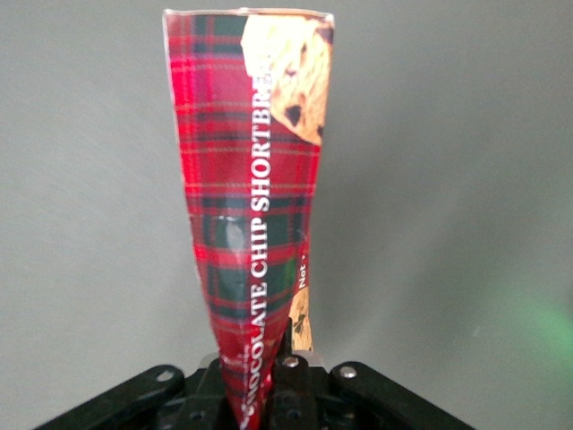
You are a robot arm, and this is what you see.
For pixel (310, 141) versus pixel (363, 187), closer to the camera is pixel (310, 141).
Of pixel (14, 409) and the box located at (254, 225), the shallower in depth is the box located at (254, 225).
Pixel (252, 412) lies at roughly 10 centimetres from the camera.
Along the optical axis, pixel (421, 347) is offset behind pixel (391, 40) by 7 centimetres.
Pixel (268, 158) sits 8 centimetres from the camera.
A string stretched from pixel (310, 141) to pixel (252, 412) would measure 8 centimetres.
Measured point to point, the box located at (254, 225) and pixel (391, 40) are 29 centimetres apart.
